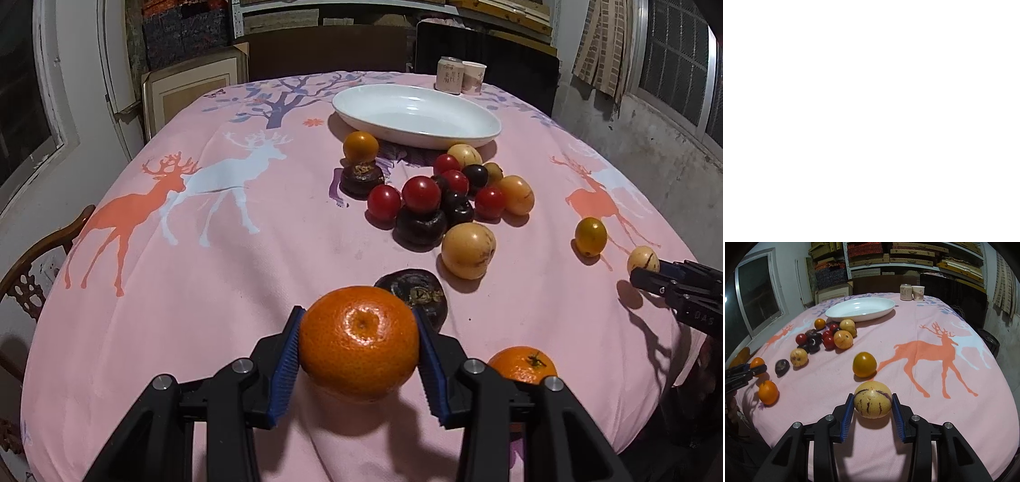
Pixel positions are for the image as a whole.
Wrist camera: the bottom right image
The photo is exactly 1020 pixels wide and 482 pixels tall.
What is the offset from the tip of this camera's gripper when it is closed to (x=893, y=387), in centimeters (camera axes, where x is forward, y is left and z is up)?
(2.9, -2.7, 0.8)

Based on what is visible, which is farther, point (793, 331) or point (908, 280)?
point (908, 280)

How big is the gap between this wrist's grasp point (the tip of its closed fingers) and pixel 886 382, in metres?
0.044

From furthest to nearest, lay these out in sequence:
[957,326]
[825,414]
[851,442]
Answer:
[957,326], [825,414], [851,442]

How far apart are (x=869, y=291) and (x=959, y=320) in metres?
1.313

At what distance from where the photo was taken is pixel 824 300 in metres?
1.374

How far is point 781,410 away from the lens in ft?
0.445

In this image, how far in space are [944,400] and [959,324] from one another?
31.2 centimetres

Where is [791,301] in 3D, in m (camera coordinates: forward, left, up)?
(1.057, 1.133, 0.912)

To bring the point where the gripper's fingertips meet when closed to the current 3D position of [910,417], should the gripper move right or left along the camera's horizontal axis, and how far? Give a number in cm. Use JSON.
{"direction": "right", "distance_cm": 2.7}

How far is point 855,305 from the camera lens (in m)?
0.449

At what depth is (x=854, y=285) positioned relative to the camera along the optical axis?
48.01 inches

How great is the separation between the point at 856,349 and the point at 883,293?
2.072 feet

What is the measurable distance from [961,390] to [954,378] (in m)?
0.027

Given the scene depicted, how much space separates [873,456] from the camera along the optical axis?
0.094m

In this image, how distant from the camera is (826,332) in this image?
26.0 centimetres

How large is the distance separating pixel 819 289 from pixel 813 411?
6.639 feet

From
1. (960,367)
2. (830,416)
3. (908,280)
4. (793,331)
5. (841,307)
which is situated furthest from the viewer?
(908,280)

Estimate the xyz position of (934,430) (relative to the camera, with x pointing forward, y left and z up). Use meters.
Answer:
(0.065, -0.044, -0.046)

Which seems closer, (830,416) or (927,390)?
(830,416)

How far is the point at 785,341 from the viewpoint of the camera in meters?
0.302

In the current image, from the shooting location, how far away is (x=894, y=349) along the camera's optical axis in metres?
0.220

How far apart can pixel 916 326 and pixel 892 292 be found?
4.120 ft

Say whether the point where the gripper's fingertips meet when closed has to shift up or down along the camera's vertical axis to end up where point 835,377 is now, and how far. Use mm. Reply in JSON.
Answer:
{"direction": "up", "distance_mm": 21}

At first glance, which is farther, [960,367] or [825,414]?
[960,367]

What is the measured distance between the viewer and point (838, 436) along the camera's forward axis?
0.206 ft

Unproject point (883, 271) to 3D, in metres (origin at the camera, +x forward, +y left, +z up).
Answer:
(1.071, -0.133, 1.259)
